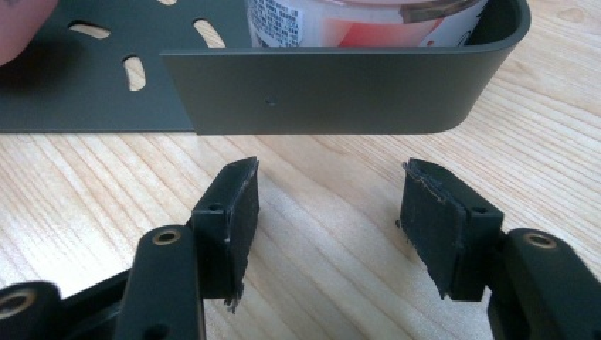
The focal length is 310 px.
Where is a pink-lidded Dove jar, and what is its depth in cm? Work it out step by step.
Pixel: (288, 23)
Opposite edges: (250, 23), (476, 23)
Apparent size = 476 - 250 = 226 px
Actual size ≈ 7.7 cm
Distance from the camera = focal length * actual size / apparent size = 310 * 7.7 / 226 = 10.6 cm
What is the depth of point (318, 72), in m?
0.099
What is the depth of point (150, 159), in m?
0.122
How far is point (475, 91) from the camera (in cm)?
10.9
